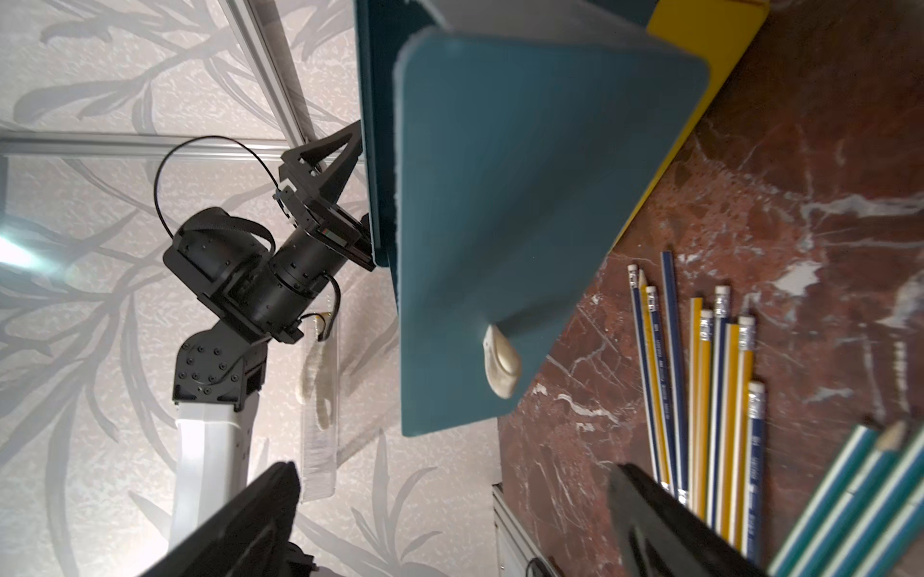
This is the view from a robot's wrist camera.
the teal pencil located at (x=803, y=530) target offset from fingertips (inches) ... 7.5 to the right, then 3.9 down, then 1.7 forward
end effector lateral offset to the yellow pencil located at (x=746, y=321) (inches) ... 7.0 to the right
